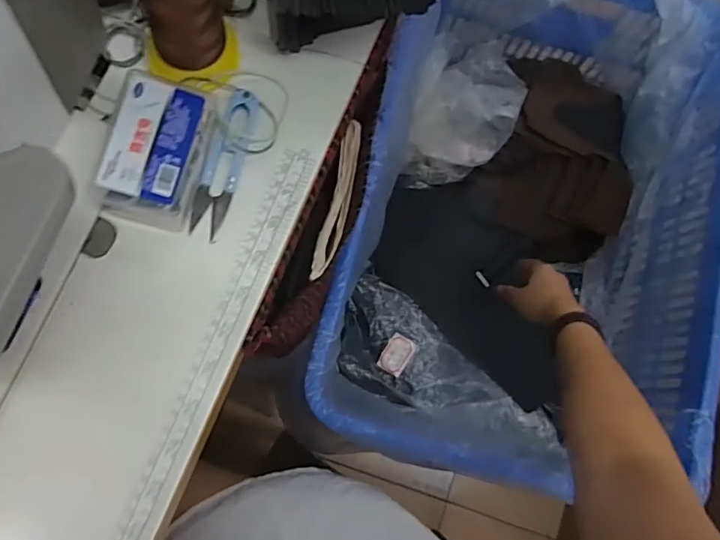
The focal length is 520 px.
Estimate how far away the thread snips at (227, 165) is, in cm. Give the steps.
Opposite edges: (253, 95), (209, 241)
True span ~ 10.0 cm
Apparent span = sqrt((253 - 209)**2 + (241 - 95)**2) = 152 px
Depth = focal length * true span / apparent span = 520 * 10.0 / 152 = 34.2 cm
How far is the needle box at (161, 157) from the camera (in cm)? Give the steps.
Opposite edges: (177, 87), (136, 222)
True span ~ 8.8 cm
Apparent span = sqrt((177 - 136)**2 + (222 - 87)**2) = 141 px
Depth = focal length * true span / apparent span = 520 * 8.8 / 141 = 32.5 cm
